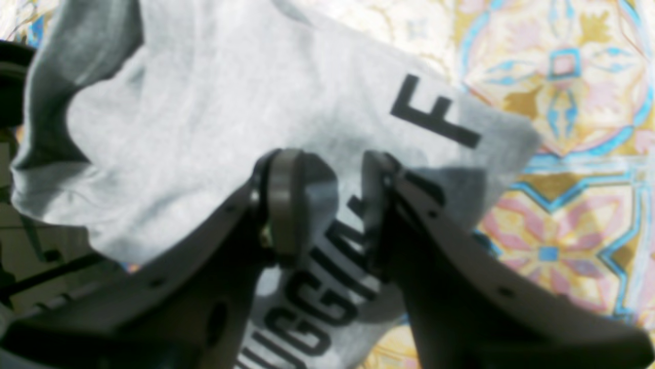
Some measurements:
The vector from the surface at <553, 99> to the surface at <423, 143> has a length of 0.062 m.
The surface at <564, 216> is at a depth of 0.133 m.
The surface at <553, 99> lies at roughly 0.127 m from the camera.
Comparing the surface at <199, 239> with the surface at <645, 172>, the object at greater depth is the surface at <645, 172>.
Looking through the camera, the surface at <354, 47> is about 0.136 m away.
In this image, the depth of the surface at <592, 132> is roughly 0.125 m.
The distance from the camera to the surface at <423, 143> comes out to 0.132 m.
